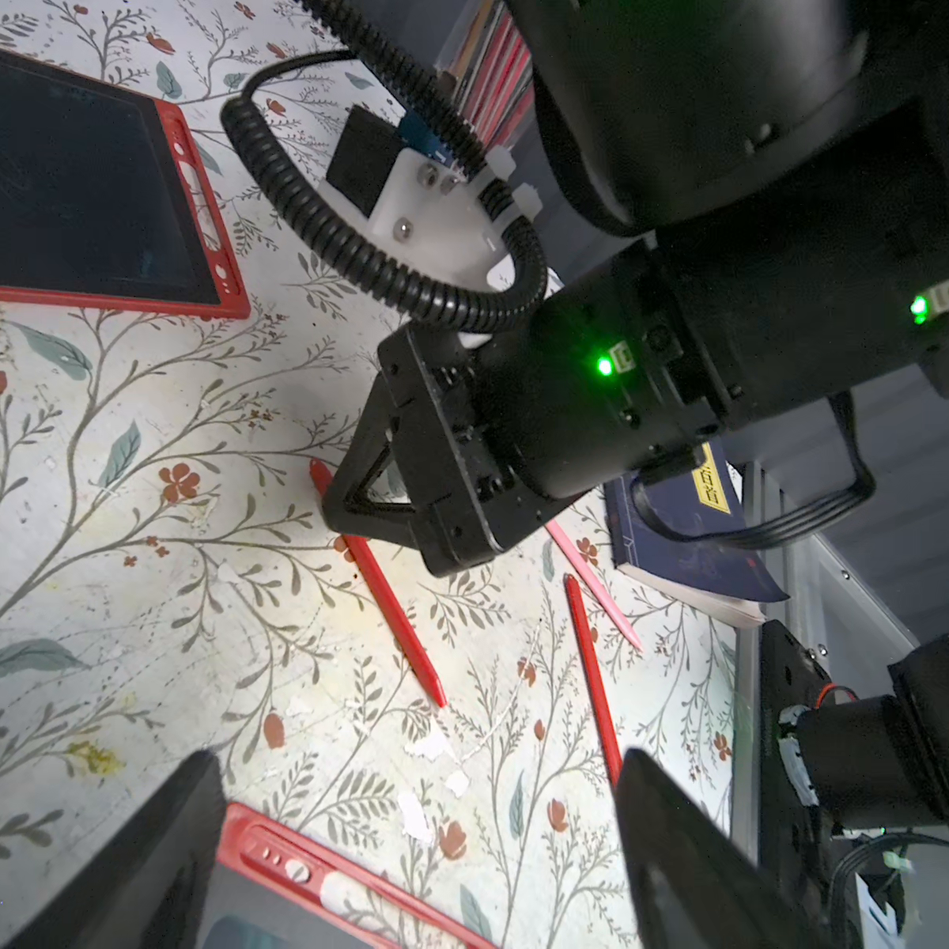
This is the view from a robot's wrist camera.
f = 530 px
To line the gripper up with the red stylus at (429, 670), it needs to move 0.006 m to the right.
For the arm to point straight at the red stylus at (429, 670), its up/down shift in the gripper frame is 0.083 m down.
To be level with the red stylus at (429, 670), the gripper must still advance 0.103 m.
